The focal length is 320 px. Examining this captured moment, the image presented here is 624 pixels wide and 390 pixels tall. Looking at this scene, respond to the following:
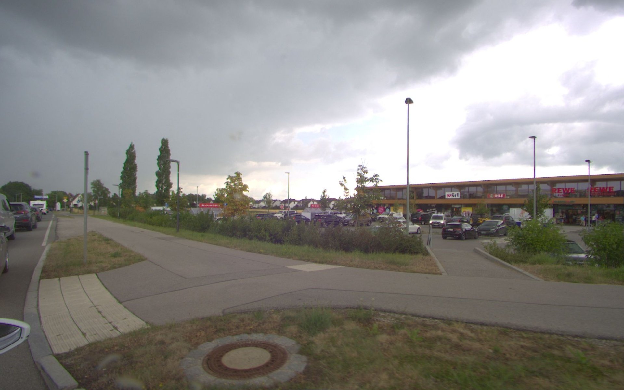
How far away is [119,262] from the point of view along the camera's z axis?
7766 mm

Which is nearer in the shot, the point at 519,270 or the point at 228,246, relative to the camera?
the point at 519,270

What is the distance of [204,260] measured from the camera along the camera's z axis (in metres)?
8.53

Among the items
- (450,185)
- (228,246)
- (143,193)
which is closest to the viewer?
(228,246)

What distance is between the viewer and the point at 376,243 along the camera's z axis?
11728 millimetres

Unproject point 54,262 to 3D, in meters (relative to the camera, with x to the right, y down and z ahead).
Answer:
(-6.24, 1.42, 7.71)

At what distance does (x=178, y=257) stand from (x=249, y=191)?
16.8 metres

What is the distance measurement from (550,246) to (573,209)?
182 ft

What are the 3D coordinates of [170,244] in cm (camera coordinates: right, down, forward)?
(-556, 163, 1253)

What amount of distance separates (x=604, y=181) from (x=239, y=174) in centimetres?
6228

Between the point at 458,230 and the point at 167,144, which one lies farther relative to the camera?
the point at 167,144

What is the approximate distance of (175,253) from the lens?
31.5 ft

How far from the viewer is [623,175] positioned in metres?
50.4

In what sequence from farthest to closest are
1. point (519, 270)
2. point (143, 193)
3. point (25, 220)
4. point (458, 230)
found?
point (143, 193)
point (458, 230)
point (25, 220)
point (519, 270)

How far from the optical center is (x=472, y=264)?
891 cm

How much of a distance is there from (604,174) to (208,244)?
65.5 m

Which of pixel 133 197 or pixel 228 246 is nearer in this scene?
pixel 228 246

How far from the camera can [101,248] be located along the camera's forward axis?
34.4 ft

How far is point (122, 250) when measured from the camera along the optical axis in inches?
401

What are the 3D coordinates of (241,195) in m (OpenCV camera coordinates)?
(-5.49, -0.39, 24.65)

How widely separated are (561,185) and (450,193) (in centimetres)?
1866

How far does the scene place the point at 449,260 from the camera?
9905 millimetres

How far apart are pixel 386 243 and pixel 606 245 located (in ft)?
21.0
